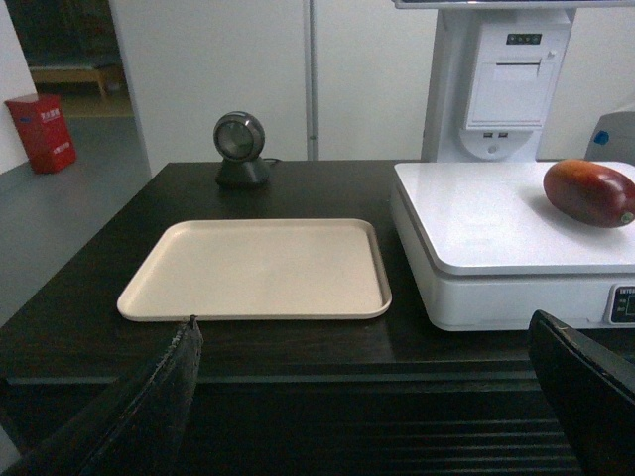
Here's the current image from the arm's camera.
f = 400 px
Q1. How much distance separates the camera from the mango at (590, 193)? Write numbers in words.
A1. fifteen inches

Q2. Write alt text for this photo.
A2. A reddish fruit rests on a white scale beside an empty beige tray on a dark counter.

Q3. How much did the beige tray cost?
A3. The photo doesn't show what the tray cost.

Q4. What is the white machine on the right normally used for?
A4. Weighing items

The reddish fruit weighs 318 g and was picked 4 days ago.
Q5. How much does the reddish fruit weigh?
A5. The reddish fruit weighs 318 g.

